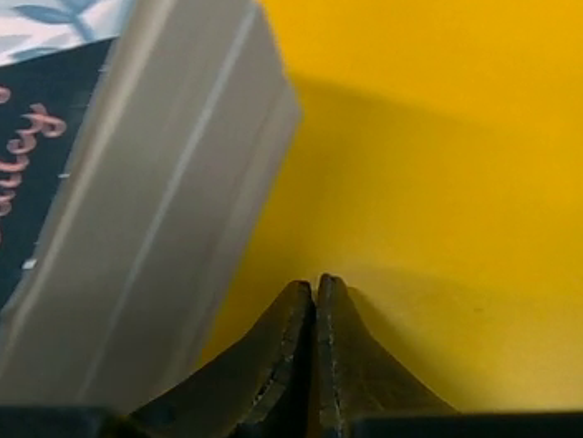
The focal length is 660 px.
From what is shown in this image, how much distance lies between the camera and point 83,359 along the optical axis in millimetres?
104

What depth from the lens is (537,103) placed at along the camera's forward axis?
5.84 inches

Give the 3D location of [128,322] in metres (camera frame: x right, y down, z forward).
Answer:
(-0.028, 0.018, 0.115)

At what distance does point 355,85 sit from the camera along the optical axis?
0.160 metres

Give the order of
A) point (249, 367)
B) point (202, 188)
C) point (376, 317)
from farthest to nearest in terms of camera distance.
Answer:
point (376, 317) → point (202, 188) → point (249, 367)

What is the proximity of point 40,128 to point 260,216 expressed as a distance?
0.075 metres

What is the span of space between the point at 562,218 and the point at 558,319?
0.073 feet

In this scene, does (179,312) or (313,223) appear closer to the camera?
(179,312)

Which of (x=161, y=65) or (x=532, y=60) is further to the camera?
(x=532, y=60)

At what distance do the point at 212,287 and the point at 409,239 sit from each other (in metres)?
0.045

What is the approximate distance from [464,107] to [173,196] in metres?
0.076

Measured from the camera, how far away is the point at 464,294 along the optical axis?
0.466 feet

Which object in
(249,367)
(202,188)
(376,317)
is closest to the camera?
(249,367)

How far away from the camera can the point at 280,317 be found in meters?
0.114

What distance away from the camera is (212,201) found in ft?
0.427

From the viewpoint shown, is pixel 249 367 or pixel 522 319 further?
pixel 522 319

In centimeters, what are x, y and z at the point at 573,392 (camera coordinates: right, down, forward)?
(5.9, 3.6, 13.3)

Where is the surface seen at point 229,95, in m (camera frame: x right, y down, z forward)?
(-0.011, -0.022, 0.119)

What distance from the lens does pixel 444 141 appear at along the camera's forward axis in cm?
15.1

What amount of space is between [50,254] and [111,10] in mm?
33

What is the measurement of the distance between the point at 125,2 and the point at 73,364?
54 millimetres

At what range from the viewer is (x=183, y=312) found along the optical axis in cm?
13.5

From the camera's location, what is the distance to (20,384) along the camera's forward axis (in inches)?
3.55
